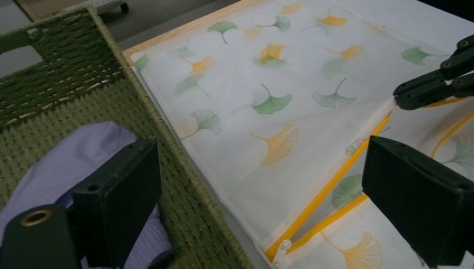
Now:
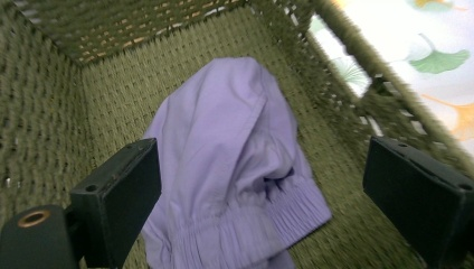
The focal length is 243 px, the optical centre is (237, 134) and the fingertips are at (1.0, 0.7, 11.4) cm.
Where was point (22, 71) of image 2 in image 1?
out of view
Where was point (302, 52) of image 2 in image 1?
[153, 114]
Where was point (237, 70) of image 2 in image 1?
[95, 132]
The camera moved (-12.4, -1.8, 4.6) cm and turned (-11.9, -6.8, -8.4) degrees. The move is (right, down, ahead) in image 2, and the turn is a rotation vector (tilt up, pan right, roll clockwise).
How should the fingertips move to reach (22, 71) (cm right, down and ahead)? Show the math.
Same point in image 1: out of view, so can't triangulate
Depth by eye ≈ 22.0 cm
Right of the camera ≈ -19.6 cm
Down from the camera ≈ -5.8 cm
Offset = (right, down, depth) - fingertips = (-19.6, -5.8, 22.0) - (1.0, 0.7, 11.4) = (-20.6, -6.5, 10.6) cm
Would the fingertips close on that exact spot? no
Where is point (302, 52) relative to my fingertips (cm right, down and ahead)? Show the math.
Same point in image 1: (153, 114)
Lens distortion: small
Corrected for the turn = (153, 114) rotated by (11.9, 6.8, 8.4) degrees = (189, 53)
Shift in x = 189 - 302 = -113 px
Pixels from centre = 189 - 237 = -48 px
Depth = (focal length · move right - pixels from centre · move ahead) / shift = (243 · (-12.4) - (-48) · 4.6) / (-113) = (-3013.2 - (-220.8)) / (-113) = -2792.4 / (-113) = 24.7 cm
Right of the camera = (x - centre x) · depth / focal length = (302 - 237) · 24.7 / 243 = 6.6 cm
Down from the camera = (y - centre y) · depth / focal length = (52 - 134) · 24.7 / 243 = -8.3 cm
Offset = (right, down, depth) - fingertips = (6.6, -8.3, 24.7) - (1.0, 0.7, 11.4) = (5.6, -9.0, 13.3) cm
Would the fingertips close on that exact spot? no
